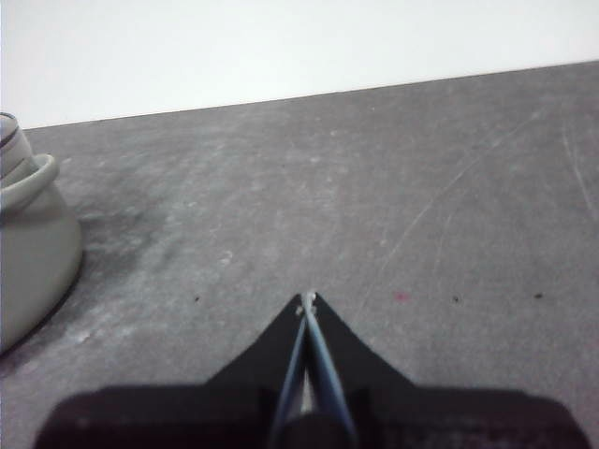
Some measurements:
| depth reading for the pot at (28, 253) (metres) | 0.304 |
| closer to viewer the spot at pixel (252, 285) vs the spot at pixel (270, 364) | spot at pixel (270, 364) |
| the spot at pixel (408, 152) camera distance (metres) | 0.499 |
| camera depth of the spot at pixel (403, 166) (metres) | 0.468 |
